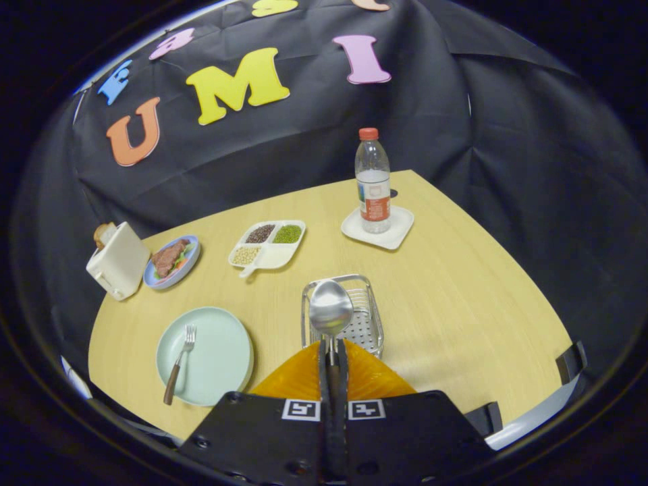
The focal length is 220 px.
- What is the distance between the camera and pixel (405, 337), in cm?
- Pixel (405, 337) sits about 24.3 centimeters away.
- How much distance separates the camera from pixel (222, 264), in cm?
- 45.1 centimeters or so.
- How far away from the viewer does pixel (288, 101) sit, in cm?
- 59.2 centimeters, roughly.
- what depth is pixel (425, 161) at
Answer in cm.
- About 75.7 centimeters.
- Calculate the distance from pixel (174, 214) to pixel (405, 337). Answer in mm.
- Close to 937 millimeters.
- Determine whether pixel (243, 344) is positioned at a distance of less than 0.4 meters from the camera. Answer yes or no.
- yes
